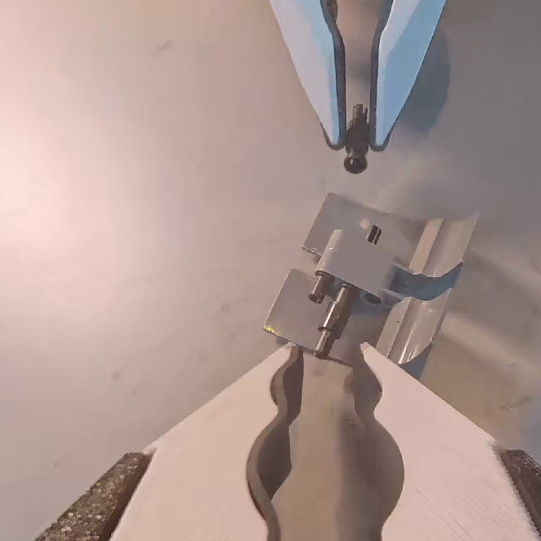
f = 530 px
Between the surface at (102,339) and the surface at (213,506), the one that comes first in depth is the surface at (213,506).
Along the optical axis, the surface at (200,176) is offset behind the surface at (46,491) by 55 millimeters.
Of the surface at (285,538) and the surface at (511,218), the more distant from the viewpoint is the surface at (511,218).
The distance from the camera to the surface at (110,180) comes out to 218 millimeters.
